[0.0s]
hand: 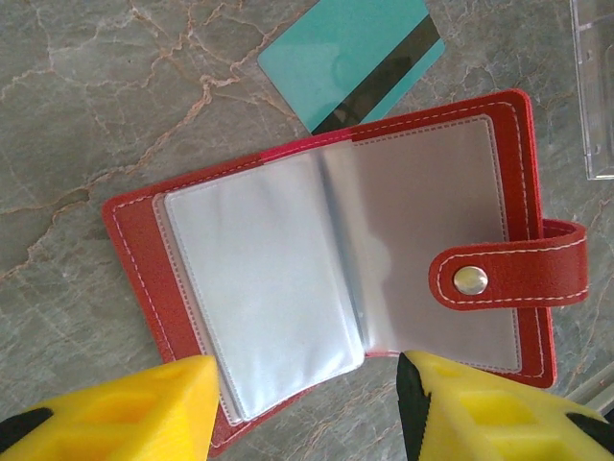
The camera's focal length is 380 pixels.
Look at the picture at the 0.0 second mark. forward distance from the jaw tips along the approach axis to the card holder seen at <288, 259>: 56 millimetres
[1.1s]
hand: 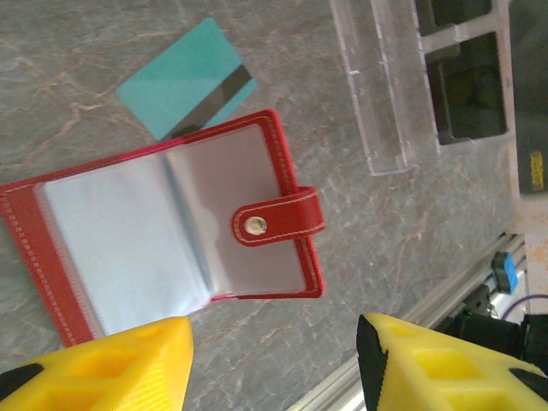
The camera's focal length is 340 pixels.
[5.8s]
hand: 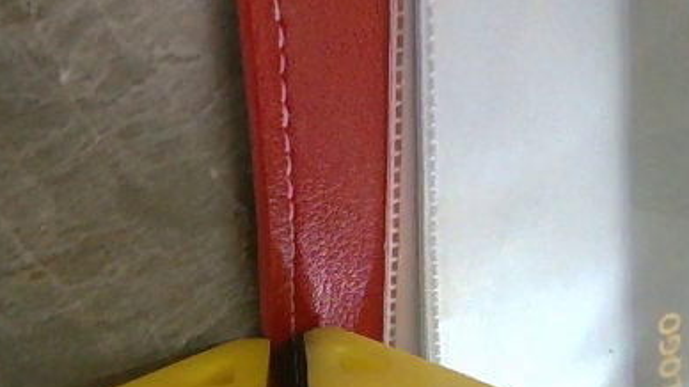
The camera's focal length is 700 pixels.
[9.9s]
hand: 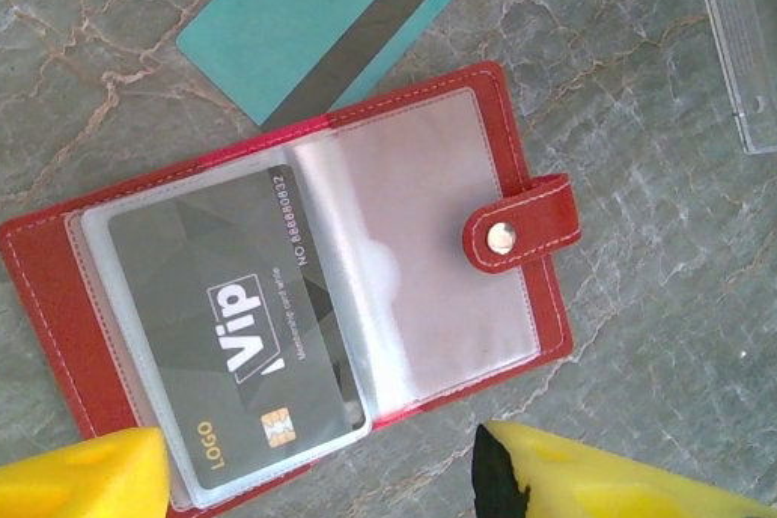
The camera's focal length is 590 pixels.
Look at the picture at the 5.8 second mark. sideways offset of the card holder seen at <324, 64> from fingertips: right: 3 millimetres
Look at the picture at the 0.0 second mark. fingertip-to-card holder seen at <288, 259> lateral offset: left: 7 millimetres
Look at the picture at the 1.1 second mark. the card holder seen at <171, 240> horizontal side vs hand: left
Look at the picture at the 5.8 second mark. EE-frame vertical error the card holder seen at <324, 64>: up: 42 millimetres
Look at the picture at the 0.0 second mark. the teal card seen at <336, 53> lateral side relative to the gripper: right
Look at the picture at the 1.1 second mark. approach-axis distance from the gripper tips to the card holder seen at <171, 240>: 93 millimetres
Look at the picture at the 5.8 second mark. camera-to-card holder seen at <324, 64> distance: 78 millimetres
